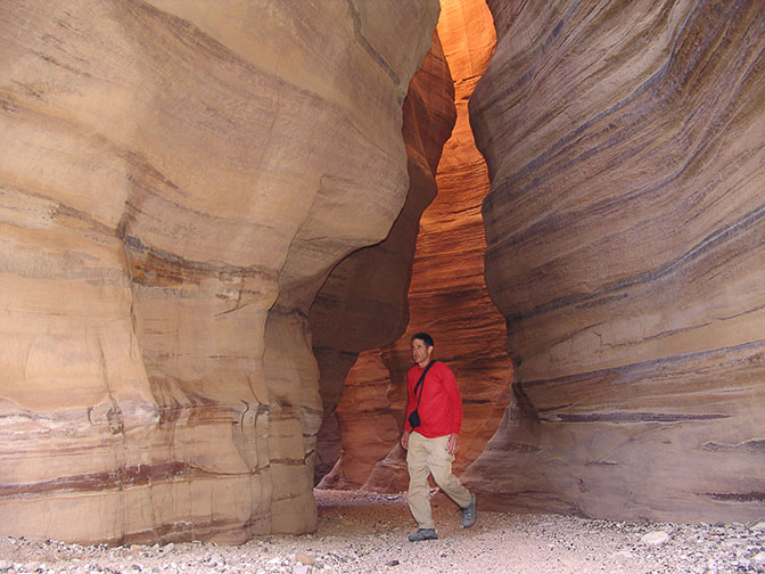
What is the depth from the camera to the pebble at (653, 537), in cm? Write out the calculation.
Edge pixels: (640, 540), (671, 537)
Actual size across the view ≈ 17.8 cm
Size in pixels = √((671 − 640)² + (540 − 537)²) = 31 px
Focal length ≈ 650 px
Depth = focal length × actual size / size in pixels = 650 × 17.8 / 31 = 373.2 cm
